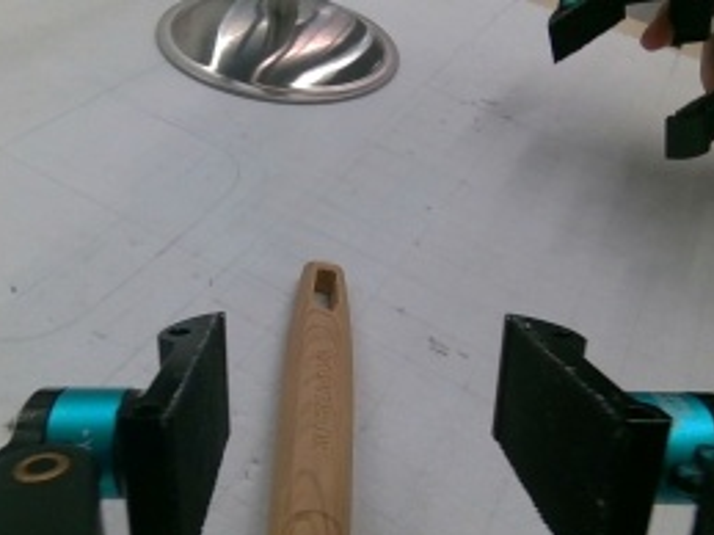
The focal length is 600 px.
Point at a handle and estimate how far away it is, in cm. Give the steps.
Pixel: (315, 415)
Endpoints: (279, 429), (351, 430)
Apparent span = √((351 − 279)² + (430 − 429)²) = 72 px
Physical span ≈ 2.1 cm
Distance from the camera = focal length × physical span ÷ apparent span = 600 × 2.1 ÷ 72 = 17.5 cm
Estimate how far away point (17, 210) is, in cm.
24.0
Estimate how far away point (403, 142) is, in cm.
32.0
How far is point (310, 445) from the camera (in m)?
0.165
